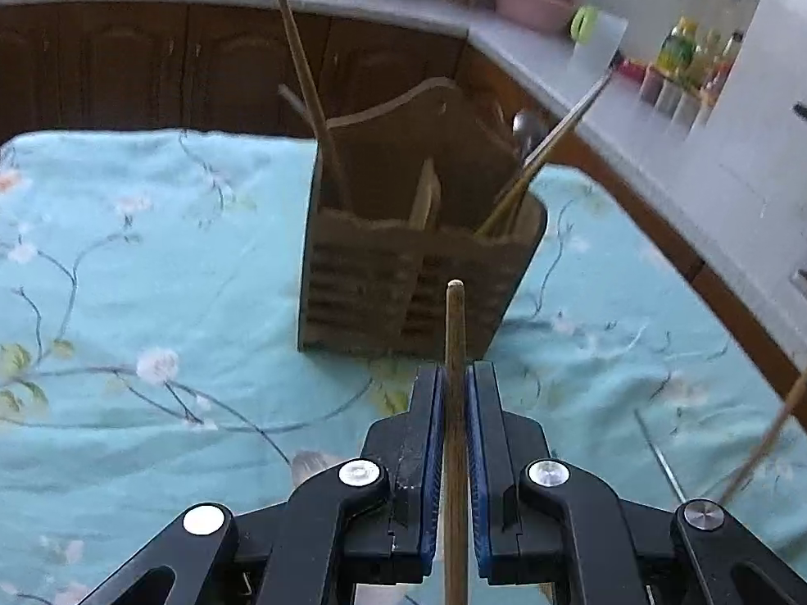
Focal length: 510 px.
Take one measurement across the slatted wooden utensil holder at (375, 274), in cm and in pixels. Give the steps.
Real size ≈ 19.3 cm
Edge pixels: (414, 355), (439, 80)
Size in pixels = √((439 − 414)² + (355 − 80)²) = 276 px
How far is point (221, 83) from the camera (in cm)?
112.3
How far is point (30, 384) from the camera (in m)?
0.235
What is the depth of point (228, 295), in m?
0.359
